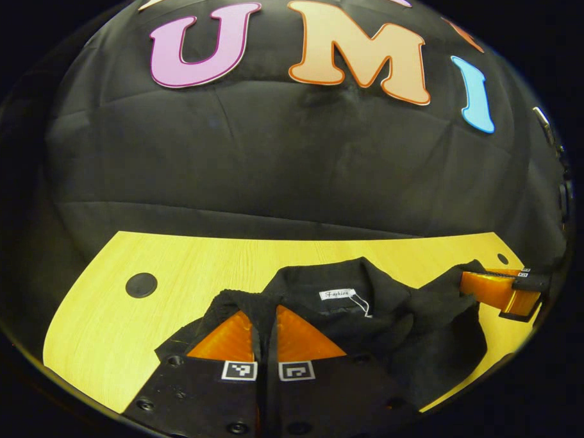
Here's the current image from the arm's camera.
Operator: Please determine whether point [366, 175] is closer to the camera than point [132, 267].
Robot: Nope.
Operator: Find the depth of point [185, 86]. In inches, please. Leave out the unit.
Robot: 11.9
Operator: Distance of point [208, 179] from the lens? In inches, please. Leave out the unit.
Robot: 16.2
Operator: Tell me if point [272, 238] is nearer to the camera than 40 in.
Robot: Yep.
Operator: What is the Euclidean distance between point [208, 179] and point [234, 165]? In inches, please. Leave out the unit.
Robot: 2.9
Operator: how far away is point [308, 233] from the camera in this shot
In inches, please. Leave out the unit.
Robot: 19.4
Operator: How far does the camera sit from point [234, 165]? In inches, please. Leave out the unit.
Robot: 15.7
